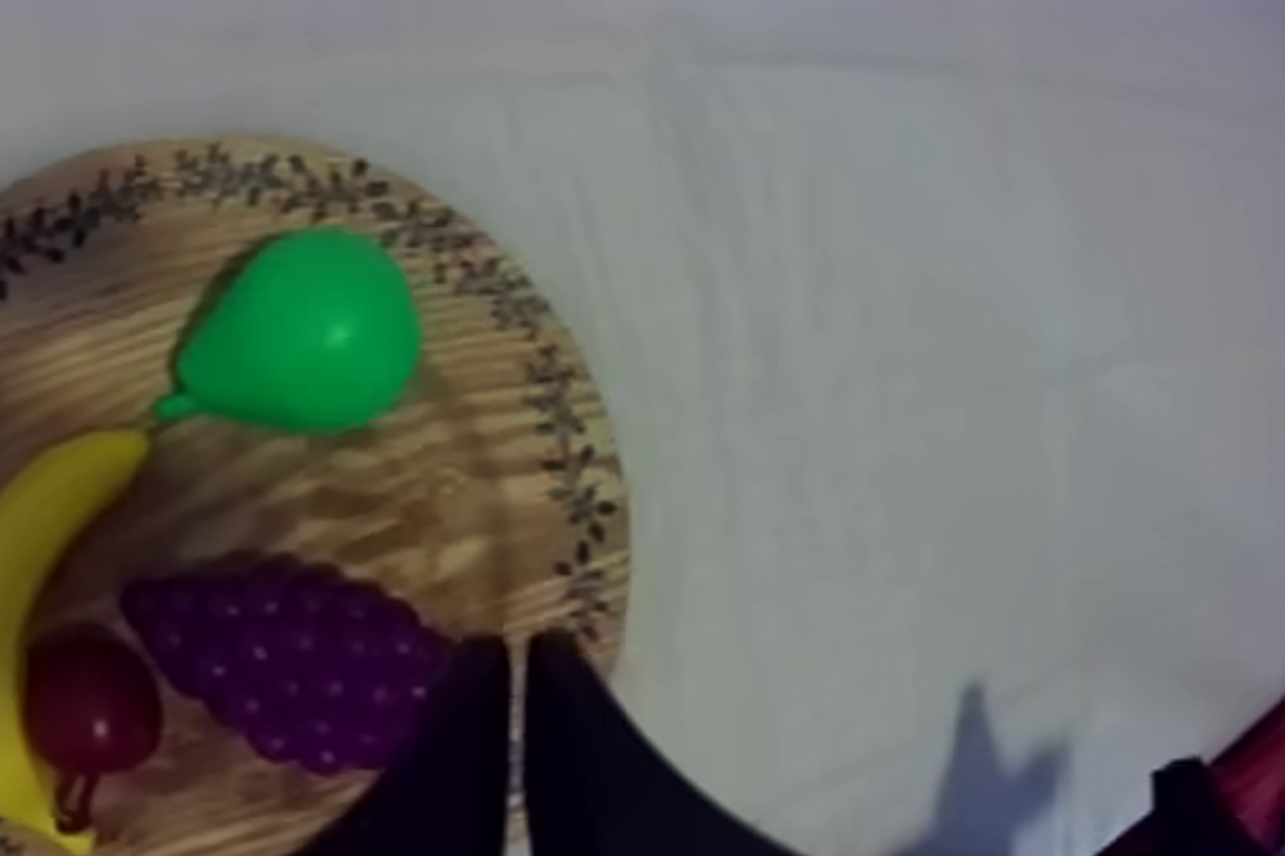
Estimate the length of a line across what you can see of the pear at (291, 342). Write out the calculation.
Real size: about 7.0 cm
Edge pixels: (283, 427), (303, 231)
Size in pixels = sqrt((303 - 283)^2 + (427 - 231)^2) = 197 px
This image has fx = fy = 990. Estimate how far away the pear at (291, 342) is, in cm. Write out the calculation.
Distance from the camera = focal length * real size / size in pixels = 990 * 7.0 / 197 = 35.2 cm
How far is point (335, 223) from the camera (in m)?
0.380
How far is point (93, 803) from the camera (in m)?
0.353
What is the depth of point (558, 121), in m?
0.422
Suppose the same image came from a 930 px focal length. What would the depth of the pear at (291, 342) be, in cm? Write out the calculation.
Distance from the camera = focal length * real size / size in pixels = 930 * 7.0 / 197 = 33.0 cm
